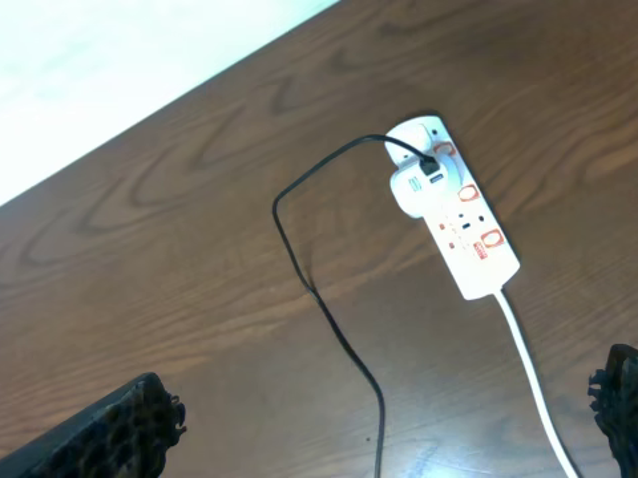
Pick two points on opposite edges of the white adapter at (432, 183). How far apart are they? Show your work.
True size ≈ 20.6 cm
Endpoints: (400, 125), (492, 293)
Size in the image = √((492 - 400)² + (293 - 125)²) = 192 px
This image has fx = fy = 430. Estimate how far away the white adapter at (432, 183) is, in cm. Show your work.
Distance = focal length · true size / size in the image = 430 · 20.6 / 192 = 46.1 cm
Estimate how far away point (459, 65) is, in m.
0.502
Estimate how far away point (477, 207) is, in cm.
45.1
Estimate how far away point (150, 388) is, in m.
0.088
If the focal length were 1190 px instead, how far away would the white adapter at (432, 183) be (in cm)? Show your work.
Distance = focal length · true size / size in the image = 1190 · 20.6 / 192 = 127.7 cm
